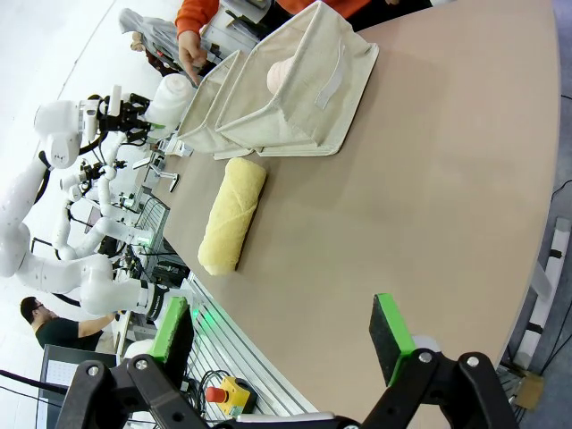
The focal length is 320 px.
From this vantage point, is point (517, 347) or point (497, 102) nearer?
point (497, 102)

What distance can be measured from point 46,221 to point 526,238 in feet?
14.912

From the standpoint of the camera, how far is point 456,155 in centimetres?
31.3

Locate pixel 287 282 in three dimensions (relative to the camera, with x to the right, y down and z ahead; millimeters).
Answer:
(0, 92, 472)

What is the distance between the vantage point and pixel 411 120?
14.92 inches

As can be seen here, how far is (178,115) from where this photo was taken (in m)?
0.780

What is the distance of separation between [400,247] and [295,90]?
9.65 inches

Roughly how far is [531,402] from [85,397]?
1104 millimetres

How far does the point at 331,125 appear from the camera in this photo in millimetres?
461

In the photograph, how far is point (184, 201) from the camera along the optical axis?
1.066 meters

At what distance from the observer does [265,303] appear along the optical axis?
0.497m

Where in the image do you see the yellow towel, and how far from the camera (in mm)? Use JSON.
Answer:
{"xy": [231, 215], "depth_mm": 589}

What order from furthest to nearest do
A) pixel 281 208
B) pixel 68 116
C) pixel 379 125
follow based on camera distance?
pixel 68 116 > pixel 281 208 > pixel 379 125

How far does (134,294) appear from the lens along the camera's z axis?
966mm

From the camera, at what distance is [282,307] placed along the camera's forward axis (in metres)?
0.463

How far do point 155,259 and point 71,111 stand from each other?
5.012ft

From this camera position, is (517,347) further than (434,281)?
Yes

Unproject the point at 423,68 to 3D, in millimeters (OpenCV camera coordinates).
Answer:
(187, -209, 386)
